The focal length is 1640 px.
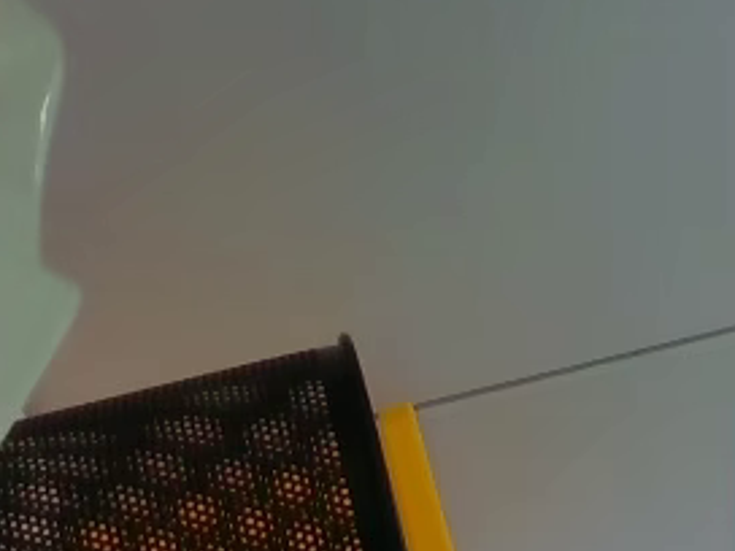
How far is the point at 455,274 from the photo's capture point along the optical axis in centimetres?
53.2

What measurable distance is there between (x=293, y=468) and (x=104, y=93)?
0.531ft

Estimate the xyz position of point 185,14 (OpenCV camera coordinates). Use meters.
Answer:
(-0.050, -0.072, 0.450)

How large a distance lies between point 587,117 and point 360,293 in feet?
0.307

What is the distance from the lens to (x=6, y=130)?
30.4 centimetres

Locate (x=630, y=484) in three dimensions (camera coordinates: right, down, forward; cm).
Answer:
(9.9, 7.9, 62.1)

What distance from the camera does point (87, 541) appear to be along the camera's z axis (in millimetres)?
343

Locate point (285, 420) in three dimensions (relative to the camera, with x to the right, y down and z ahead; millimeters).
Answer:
(-17, 30, 348)

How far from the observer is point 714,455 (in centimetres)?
61.7

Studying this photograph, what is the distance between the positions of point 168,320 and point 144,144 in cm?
7.0

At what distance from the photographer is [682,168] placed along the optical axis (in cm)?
51.9

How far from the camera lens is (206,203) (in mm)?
495

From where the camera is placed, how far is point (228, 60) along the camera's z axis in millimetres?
462

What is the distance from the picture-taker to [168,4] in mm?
447

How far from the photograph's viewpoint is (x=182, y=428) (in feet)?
1.155

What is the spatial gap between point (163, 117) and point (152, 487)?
0.508 feet

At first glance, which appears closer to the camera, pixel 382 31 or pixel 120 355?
pixel 382 31

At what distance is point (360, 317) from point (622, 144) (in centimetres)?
10.2

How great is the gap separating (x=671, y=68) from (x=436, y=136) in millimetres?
74
